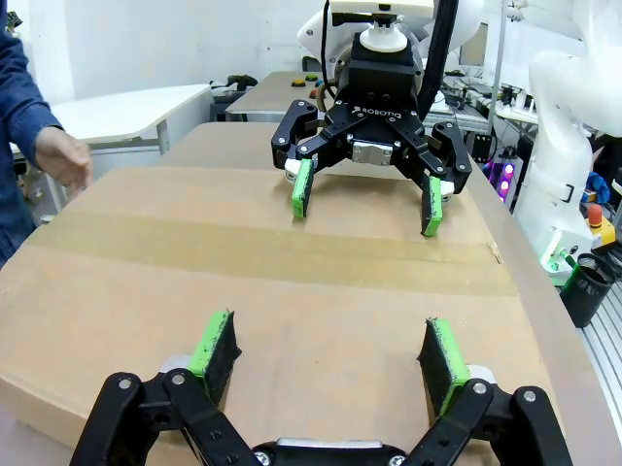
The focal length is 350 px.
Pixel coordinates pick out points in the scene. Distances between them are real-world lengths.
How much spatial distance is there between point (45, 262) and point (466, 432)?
0.27 metres

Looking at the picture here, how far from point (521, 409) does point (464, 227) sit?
7.21 inches

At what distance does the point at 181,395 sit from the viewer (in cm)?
8.9

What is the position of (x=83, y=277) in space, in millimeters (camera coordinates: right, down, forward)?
(-153, 17, 194)

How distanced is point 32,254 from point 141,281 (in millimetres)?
116

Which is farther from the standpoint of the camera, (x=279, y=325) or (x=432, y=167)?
(x=432, y=167)

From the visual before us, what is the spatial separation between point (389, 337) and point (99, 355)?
146mm

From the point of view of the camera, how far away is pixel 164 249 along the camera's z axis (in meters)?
0.22

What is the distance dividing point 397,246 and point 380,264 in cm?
2.4

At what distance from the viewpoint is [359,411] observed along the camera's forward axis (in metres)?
0.14

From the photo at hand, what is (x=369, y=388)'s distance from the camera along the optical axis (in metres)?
0.14

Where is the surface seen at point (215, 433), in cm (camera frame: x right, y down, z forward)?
(-2.5, 4.4, 7.5)

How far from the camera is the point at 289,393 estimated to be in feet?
0.47

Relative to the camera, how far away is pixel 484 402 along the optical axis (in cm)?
8.6

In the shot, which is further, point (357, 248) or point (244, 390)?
point (357, 248)

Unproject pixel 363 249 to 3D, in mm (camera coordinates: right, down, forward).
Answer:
(30, -1, 228)

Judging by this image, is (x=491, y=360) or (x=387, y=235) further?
(x=387, y=235)

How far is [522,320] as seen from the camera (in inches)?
6.82

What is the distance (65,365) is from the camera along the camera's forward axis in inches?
5.46

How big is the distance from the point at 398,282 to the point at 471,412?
124 mm

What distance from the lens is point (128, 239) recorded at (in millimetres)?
228
